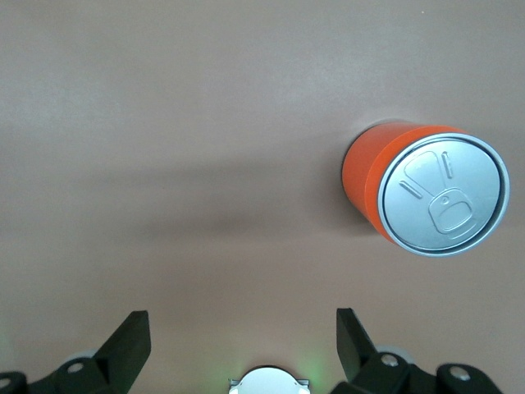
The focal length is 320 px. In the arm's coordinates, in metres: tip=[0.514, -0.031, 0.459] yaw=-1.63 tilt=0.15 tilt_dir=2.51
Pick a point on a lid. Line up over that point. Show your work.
Lid: at (444, 196)
Where the gripper would land: (275, 172)
Gap right in the image ≈ 0.224 m
Gap up in the image ≈ 0.001 m
Image right, in the arm's axes = (cos(yaw), sin(yaw)) = (cos(-1.63), sin(-1.63)) = (-0.059, -0.998)
Image up, in the arm's axes = (-sin(yaw), cos(yaw)) = (0.998, -0.059)
Move = gap right × image right + gap up × image up = 0.224 × (-0.059, -0.998) + 0.001 × (0.998, -0.059) = (-0.012, -0.224) m
Goal = tip + move = (0.514, -0.031) + (-0.012, -0.224) = (0.502, -0.255) m
Distance to move = √((-0.012)² + (-0.224)²) = 0.224 m
Lined up to begin with (within 0.02 m)? 0.224 ≥ 0.02, so no
